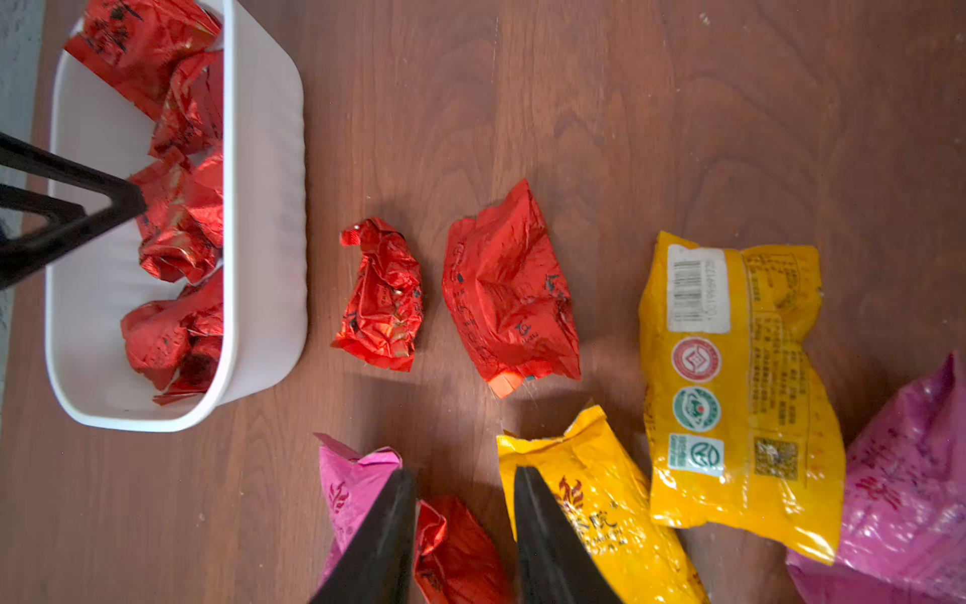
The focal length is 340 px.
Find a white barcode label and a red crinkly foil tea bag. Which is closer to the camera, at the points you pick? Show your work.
White barcode label: at (699, 305), depth ≈ 15.7 cm
Red crinkly foil tea bag: at (504, 284), depth ≈ 19.7 cm
Depths: 15.7 < 19.7
Closer to the camera: white barcode label
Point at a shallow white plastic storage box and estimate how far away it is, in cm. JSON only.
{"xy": [98, 284], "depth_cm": 25.6}
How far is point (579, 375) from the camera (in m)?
0.182
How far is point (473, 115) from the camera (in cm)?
24.5
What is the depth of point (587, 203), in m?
0.211
